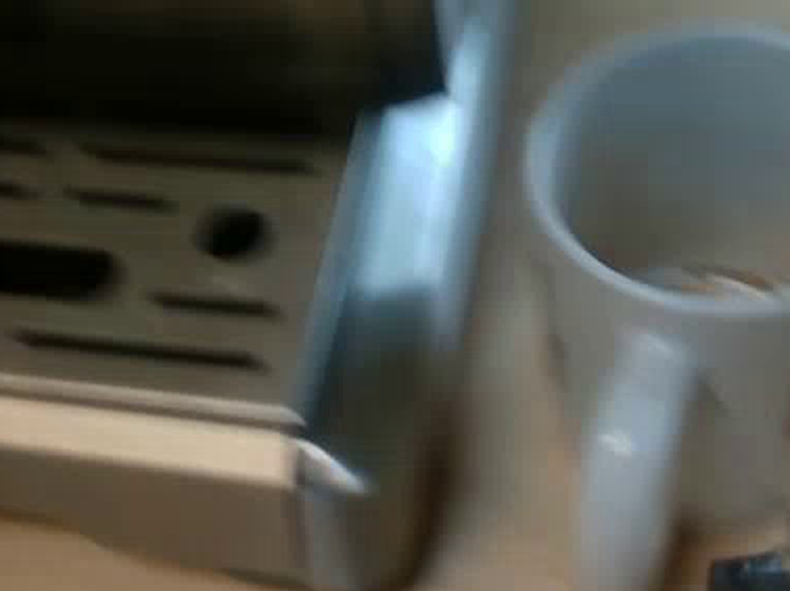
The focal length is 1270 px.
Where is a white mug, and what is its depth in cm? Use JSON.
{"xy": [726, 180], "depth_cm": 33.8}
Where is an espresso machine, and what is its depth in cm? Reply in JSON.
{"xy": [84, 170], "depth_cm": 36.5}
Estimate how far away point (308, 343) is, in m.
0.323
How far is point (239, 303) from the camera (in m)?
0.332
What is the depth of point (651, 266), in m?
0.373
